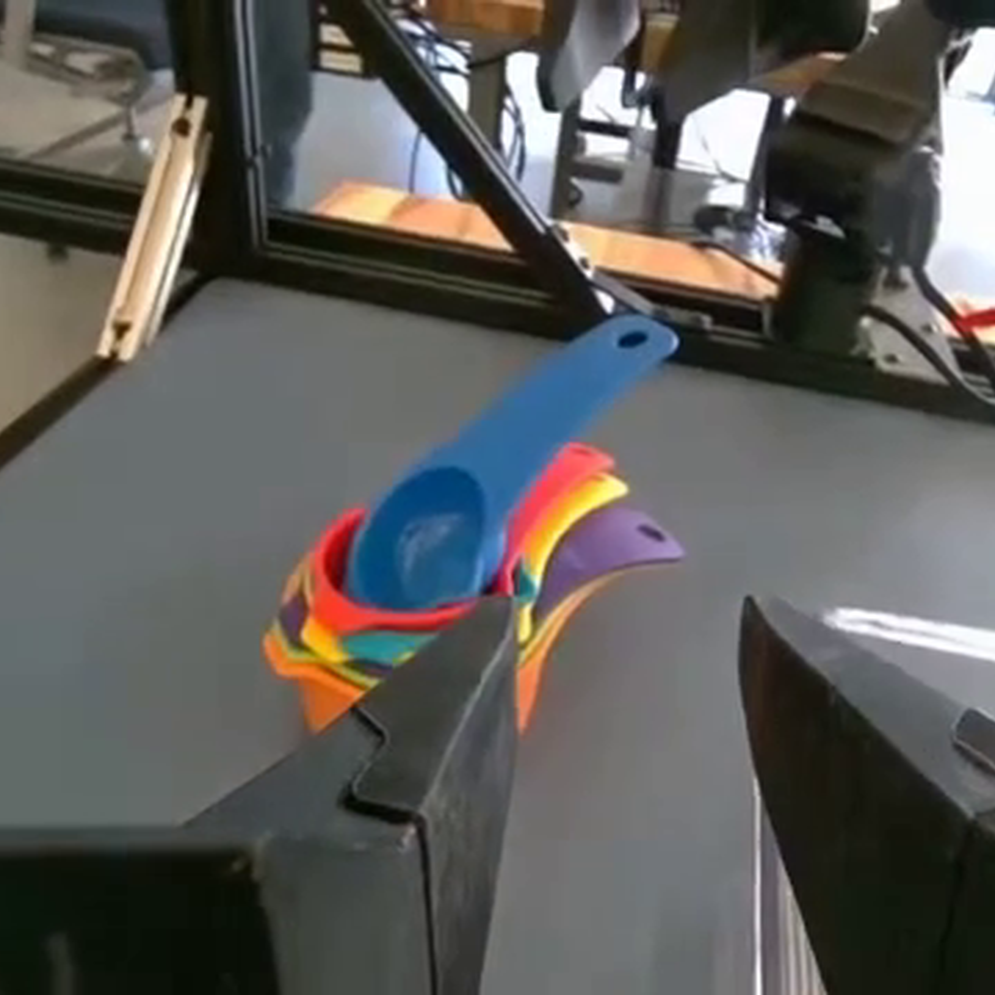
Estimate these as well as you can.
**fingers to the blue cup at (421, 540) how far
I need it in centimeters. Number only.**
16.9

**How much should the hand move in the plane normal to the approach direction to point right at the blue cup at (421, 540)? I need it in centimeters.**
left: 5.4; down: 5.1

